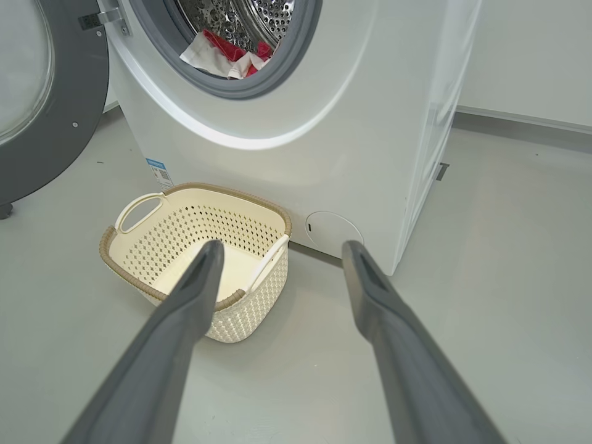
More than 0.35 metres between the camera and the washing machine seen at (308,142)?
Yes
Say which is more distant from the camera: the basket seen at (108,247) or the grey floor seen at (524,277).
The grey floor is farther.
